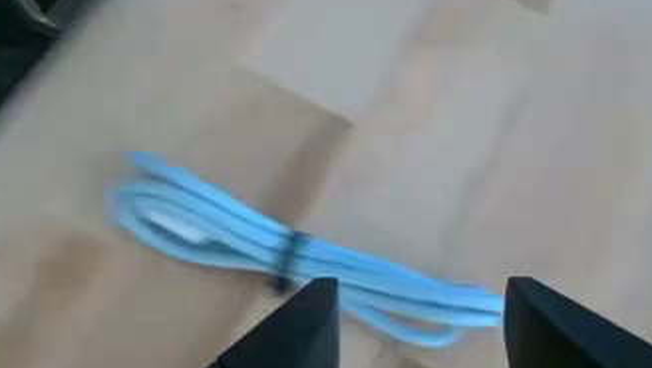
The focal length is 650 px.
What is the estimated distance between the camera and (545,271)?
0.194 meters

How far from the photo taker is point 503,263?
19.4 centimetres

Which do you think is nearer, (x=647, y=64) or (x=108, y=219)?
(x=108, y=219)

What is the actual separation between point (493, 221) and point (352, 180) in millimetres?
46

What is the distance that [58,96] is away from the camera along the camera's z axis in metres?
0.207

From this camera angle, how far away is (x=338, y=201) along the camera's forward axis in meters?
0.199

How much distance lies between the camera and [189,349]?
0.603ft

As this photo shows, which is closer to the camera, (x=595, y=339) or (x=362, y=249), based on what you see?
(x=595, y=339)

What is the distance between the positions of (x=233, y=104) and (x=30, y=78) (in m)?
0.064

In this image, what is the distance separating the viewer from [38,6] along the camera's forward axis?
0.193 meters

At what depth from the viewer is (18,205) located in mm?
195

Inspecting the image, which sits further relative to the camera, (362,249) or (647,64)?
(647,64)

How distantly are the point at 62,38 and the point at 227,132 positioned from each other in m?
0.062

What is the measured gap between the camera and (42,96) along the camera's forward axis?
0.207 metres

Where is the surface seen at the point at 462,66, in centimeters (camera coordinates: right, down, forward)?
(4.6, -4.0, 21.6)

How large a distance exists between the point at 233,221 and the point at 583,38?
0.453 feet

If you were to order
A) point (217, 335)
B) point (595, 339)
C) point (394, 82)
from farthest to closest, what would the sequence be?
point (394, 82) → point (217, 335) → point (595, 339)

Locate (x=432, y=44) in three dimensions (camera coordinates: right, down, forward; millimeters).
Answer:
(36, -47, 218)

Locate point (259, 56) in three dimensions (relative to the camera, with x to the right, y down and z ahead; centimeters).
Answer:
(-2.1, -4.2, 21.4)

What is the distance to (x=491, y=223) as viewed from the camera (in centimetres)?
19.8

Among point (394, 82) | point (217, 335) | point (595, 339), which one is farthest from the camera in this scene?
point (394, 82)

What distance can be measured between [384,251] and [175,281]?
0.202 ft

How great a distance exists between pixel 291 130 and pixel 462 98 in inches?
2.26
